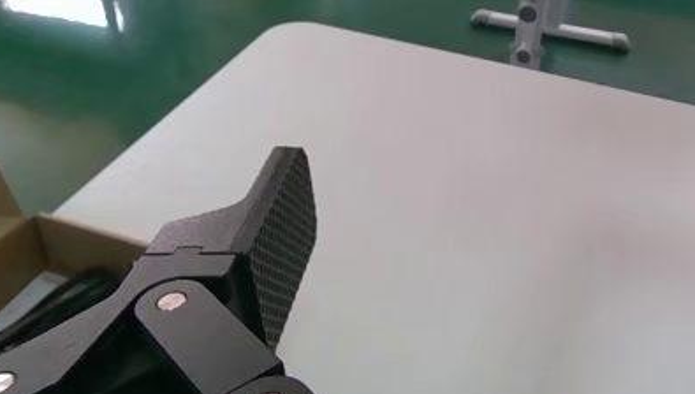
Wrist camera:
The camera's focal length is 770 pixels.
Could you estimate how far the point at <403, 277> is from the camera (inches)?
25.4 inches
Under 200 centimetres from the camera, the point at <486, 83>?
yes
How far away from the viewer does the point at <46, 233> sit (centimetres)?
64.8 centimetres
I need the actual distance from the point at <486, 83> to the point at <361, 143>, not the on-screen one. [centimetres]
18.0 centimetres
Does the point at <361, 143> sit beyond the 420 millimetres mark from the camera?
yes
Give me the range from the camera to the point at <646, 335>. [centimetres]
58.1 centimetres
